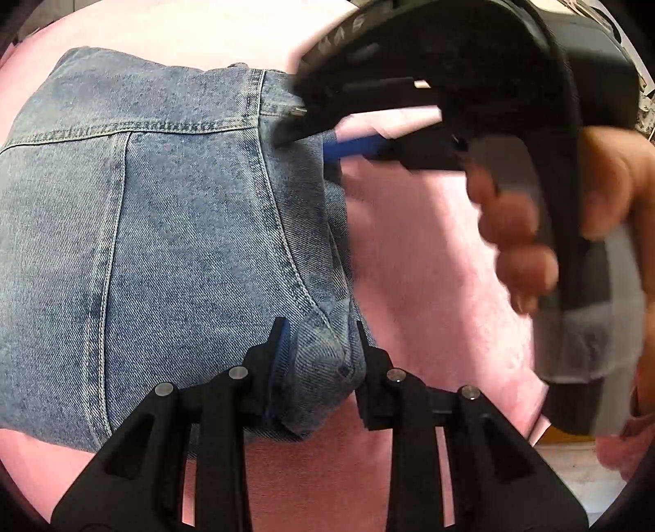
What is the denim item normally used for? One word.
Wearing
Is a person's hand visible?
Yes, a hand is visible on the right.
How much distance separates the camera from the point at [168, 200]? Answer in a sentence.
Along the camera's viewing axis, the point at [168, 200] is 12.3cm out.
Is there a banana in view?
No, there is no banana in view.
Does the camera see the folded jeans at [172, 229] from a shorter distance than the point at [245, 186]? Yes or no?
yes
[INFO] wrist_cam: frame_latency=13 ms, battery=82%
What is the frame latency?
The frame latency is 13 ms.
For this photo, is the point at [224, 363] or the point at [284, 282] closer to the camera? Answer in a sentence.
In this photo, of the point at [224, 363] and the point at [284, 282], the one closer to the camera is the point at [224, 363].
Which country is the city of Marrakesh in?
Morocco
